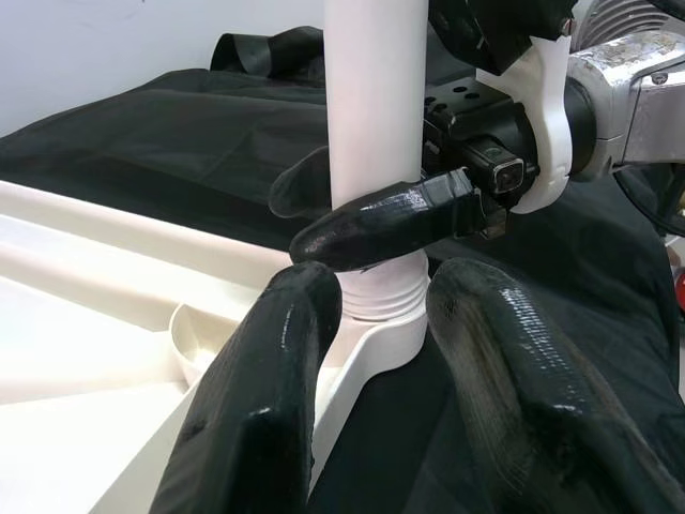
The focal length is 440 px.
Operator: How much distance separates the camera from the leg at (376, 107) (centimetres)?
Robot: around 15.9 cm
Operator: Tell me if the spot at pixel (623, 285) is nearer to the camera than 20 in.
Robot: yes
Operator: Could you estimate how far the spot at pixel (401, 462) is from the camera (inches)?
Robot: around 7.6 in
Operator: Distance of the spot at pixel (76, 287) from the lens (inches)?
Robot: around 9.8 in
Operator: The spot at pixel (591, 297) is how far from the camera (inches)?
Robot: around 10.3 in
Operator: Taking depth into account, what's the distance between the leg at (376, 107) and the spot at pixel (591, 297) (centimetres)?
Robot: around 18.9 cm
